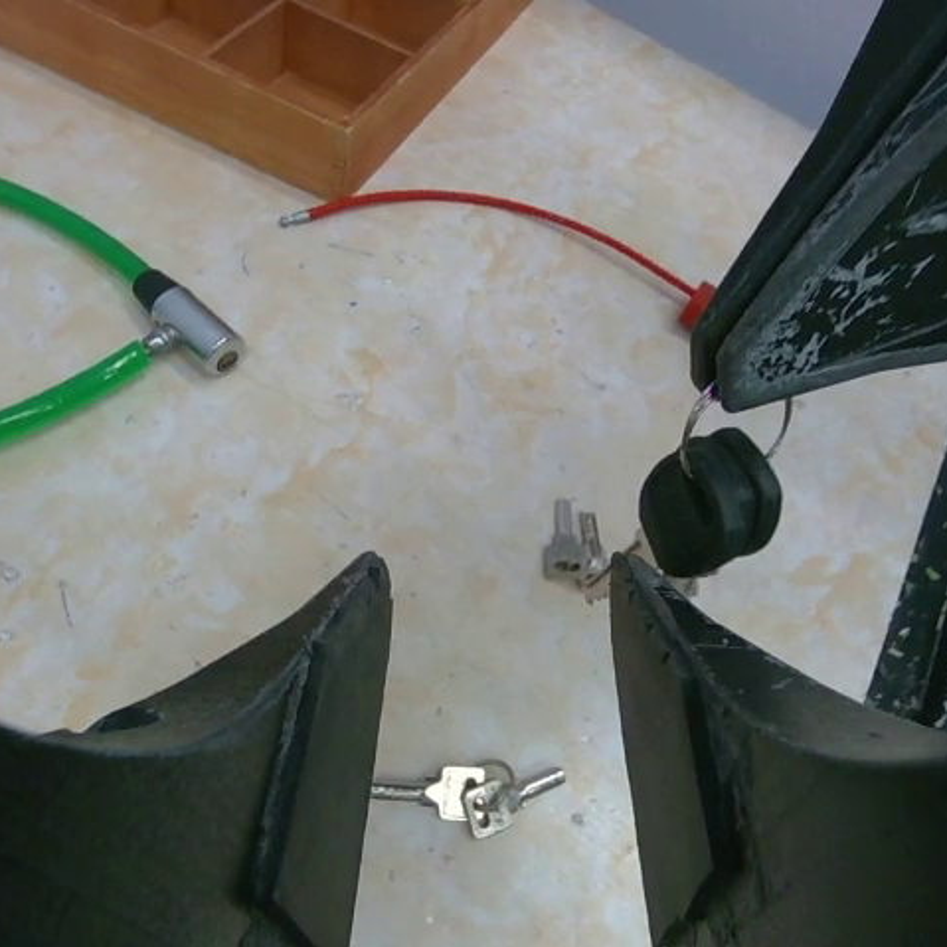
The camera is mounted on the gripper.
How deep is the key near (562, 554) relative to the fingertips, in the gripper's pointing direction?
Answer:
11.1 cm
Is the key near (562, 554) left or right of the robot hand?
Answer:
right
